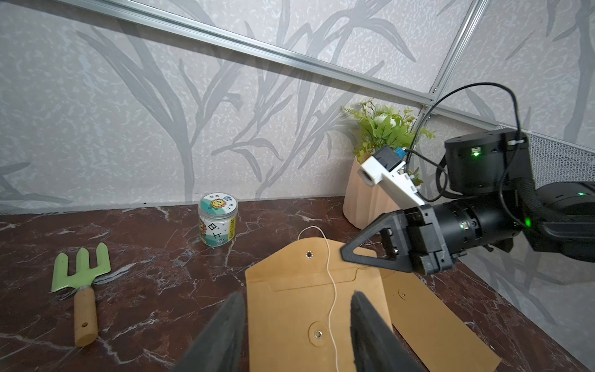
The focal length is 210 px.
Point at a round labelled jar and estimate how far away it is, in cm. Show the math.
Pixel: (218, 205)
Opposite edges: (199, 219), (235, 219)
Size in pixels = 235 - 199 = 36 px
Physical size ~ 7.4 cm
Distance = focal length * physical size / size in pixels = 210 * 7.4 / 36 = 43.2 cm
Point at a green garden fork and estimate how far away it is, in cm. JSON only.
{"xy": [79, 281], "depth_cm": 34.0}
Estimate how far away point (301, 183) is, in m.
0.755
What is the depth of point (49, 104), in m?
0.394
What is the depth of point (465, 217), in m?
0.243
